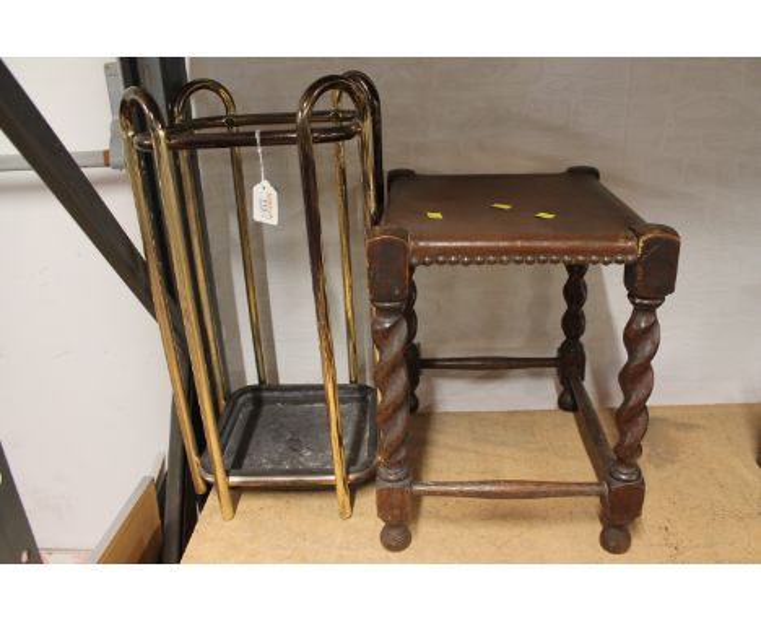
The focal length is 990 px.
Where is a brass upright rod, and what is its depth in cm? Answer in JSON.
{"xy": [319, 269], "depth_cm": 123.8}
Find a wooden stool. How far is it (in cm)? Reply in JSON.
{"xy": [527, 241], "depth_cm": 114.4}
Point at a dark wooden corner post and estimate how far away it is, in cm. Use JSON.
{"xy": [636, 377], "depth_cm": 120.2}
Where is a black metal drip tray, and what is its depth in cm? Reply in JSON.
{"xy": [295, 434], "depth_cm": 149.7}
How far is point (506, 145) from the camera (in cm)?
147.2
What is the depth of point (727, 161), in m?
1.484
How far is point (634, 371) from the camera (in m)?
1.199
